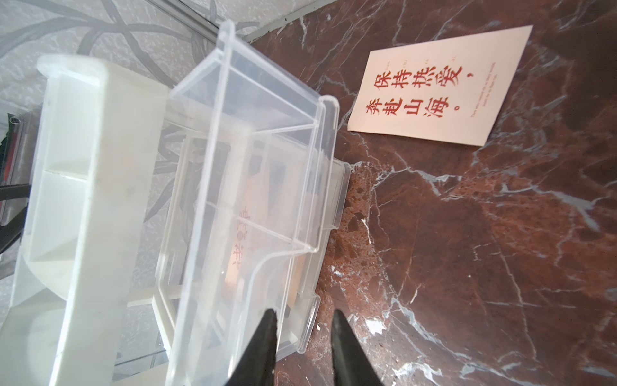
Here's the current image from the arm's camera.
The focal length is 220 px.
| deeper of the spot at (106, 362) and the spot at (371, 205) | spot at (371, 205) |
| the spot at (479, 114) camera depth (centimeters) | 18 |
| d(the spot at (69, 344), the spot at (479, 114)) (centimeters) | 33 |
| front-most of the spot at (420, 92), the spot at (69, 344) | spot at (69, 344) |
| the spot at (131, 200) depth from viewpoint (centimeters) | 13 |
